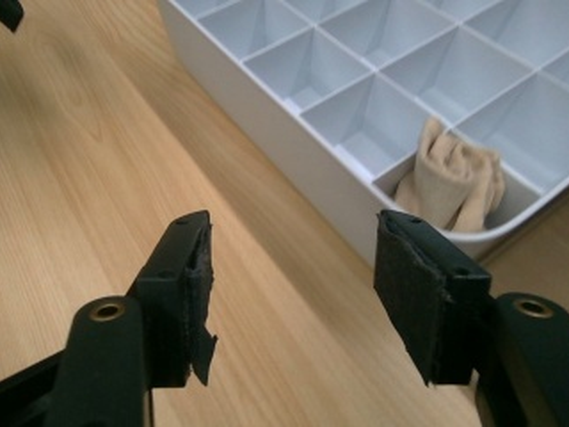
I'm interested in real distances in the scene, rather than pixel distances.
Tell me how far it is between point (159, 127) and point (358, 157). The vector from point (159, 127) to point (358, 157) has a length of 0.157 meters.
Identify the one closer to the camera: the cloth at (452, 187) or the tray at (329, 191). Of the cloth at (452, 187) and the tray at (329, 191), the lower depth value goes to the cloth.
What is the direct line distance between the tray at (329, 191) and the cloth at (452, 187)? The vector from the tray at (329, 191) to the cloth at (452, 187) has a length of 0.064 meters.
how about point (159, 127), is it farther than 0.7 meters from the camera no
